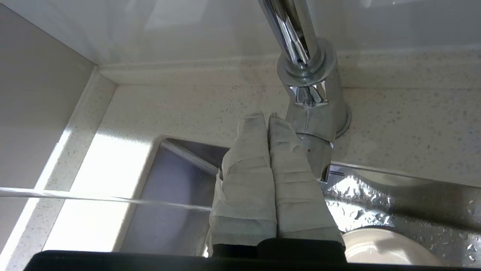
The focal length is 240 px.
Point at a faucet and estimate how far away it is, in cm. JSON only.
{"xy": [318, 117], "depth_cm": 20.4}
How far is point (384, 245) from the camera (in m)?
0.353
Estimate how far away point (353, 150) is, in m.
0.255
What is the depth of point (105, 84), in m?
0.473
